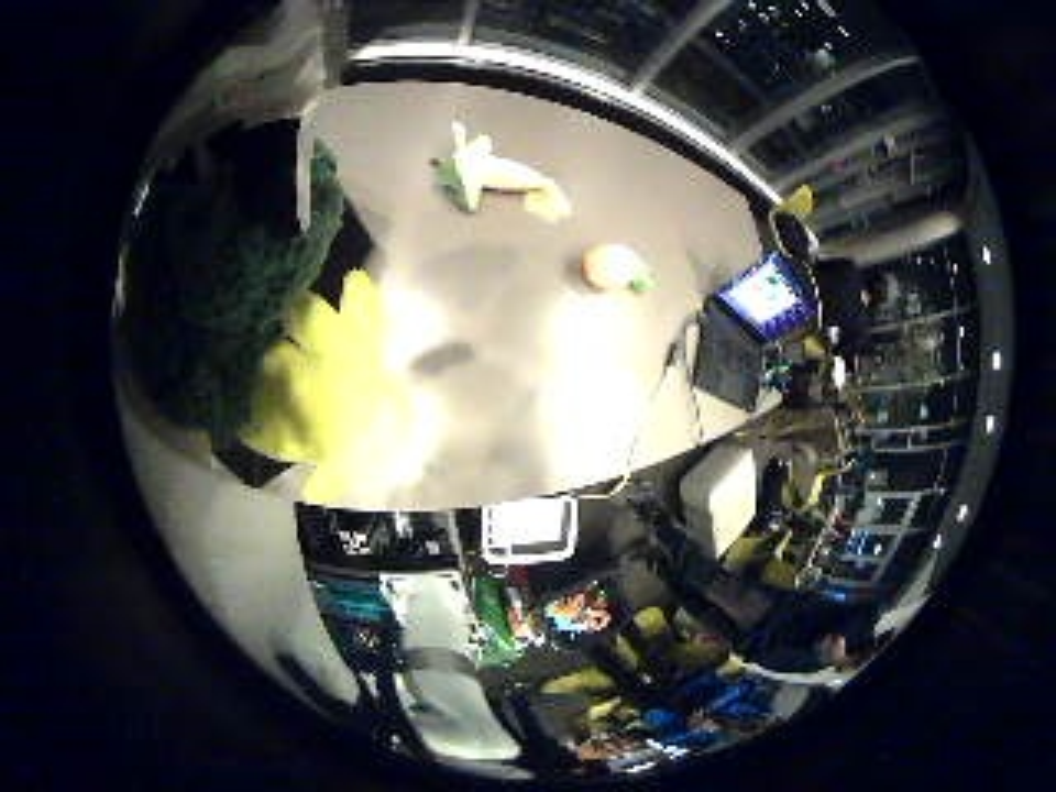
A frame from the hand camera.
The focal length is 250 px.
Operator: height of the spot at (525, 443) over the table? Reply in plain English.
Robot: It's 0 millimetres up.
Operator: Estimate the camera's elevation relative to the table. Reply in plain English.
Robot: The camera is at 412 millimetres.
